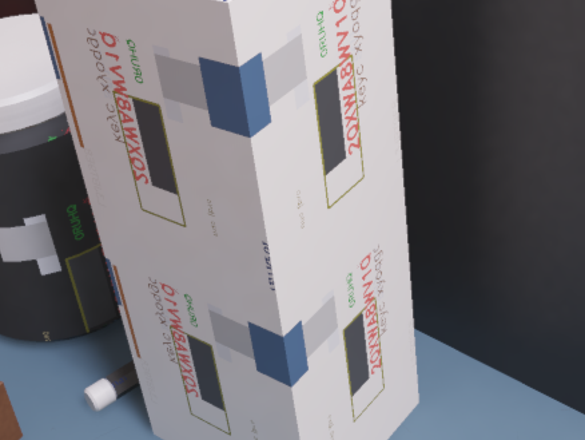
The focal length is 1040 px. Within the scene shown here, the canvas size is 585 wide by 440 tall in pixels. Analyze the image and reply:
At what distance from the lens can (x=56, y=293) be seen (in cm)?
43.7

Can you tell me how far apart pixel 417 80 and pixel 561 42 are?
2.45 inches

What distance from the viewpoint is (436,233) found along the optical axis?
15.72 inches

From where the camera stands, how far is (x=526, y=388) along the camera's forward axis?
40.7cm

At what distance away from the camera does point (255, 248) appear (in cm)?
29.8

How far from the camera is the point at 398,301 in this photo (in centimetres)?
36.8

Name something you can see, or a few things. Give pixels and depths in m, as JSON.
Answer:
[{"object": "box", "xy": [245, 171], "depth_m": 0.282}, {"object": "jar", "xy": [10, 181], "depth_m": 0.402}]

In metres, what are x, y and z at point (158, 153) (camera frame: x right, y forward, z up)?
(-0.039, 0.303, 0.019)

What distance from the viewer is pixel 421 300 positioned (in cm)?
42.7

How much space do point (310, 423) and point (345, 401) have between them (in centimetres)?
2.0

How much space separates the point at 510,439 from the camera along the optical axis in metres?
0.387

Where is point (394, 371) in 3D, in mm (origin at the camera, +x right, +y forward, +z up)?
(37, 381, -54)

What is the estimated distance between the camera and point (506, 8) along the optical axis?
0.322 metres
